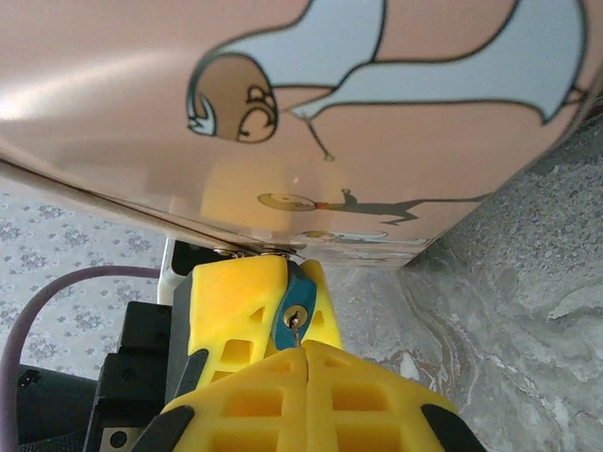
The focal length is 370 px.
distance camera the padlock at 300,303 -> 0.115 metres
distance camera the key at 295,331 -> 0.116 metres
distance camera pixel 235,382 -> 0.073 metres
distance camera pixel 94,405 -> 0.136 metres
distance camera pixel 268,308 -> 0.110 metres
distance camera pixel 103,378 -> 0.141 metres
